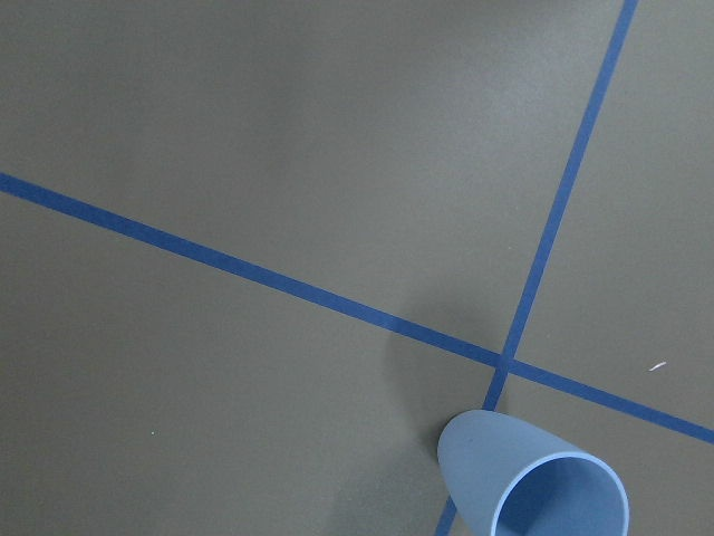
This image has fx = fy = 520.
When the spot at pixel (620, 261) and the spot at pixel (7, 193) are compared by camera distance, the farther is the spot at pixel (620, 261).
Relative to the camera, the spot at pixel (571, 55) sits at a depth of 36 cm.
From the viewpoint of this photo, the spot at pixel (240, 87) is 32 cm away.
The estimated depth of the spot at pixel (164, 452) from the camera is 32 cm.
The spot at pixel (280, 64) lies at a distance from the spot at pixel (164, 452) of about 25 cm.
